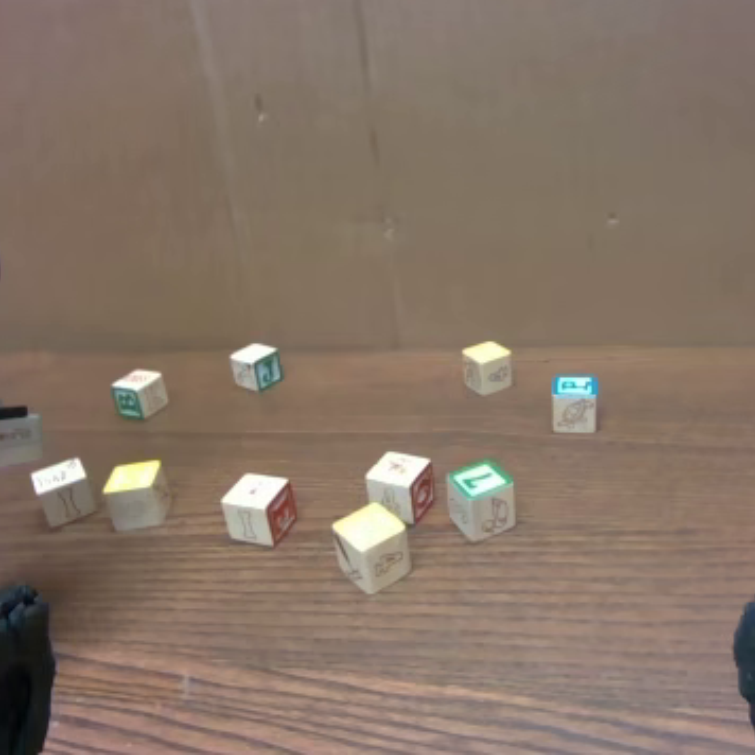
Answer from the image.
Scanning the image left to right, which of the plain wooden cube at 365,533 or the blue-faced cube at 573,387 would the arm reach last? The blue-faced cube
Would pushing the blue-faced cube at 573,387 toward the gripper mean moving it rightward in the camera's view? No
